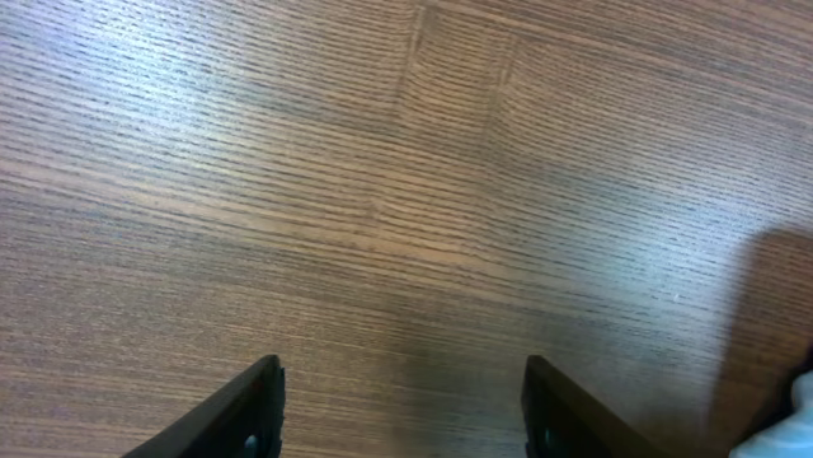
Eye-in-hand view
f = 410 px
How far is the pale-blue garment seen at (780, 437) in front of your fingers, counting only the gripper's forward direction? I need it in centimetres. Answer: Estimated 6.0cm.
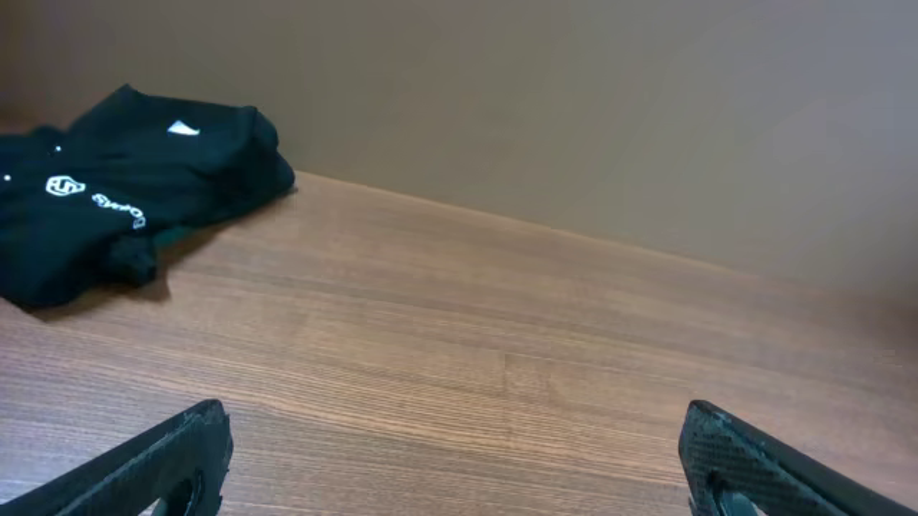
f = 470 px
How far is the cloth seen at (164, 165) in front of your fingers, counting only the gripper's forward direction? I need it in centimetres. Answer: Estimated 34.6cm.
